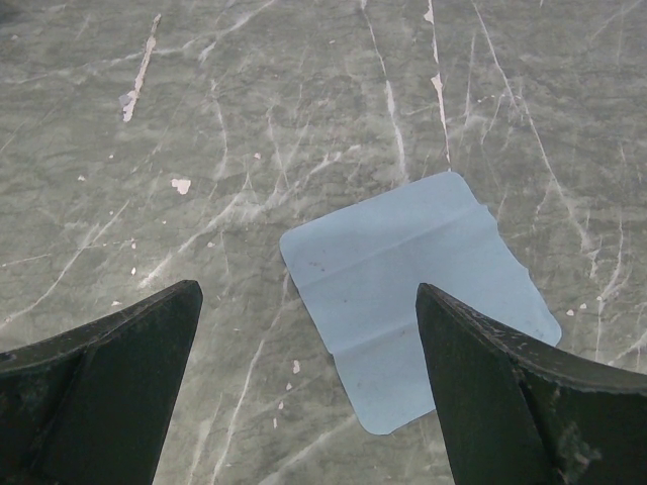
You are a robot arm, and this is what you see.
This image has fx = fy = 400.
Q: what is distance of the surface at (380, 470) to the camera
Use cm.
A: It's roughly 20.5 cm from the lens.
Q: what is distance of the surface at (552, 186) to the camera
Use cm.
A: It's about 28.1 cm away.
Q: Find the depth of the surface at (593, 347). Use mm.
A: Roughly 239 mm.
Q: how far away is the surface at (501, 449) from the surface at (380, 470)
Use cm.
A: It comes to 14.5 cm.
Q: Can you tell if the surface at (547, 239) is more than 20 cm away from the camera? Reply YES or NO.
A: YES
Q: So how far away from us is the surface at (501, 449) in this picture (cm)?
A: Estimated at 8.1 cm.
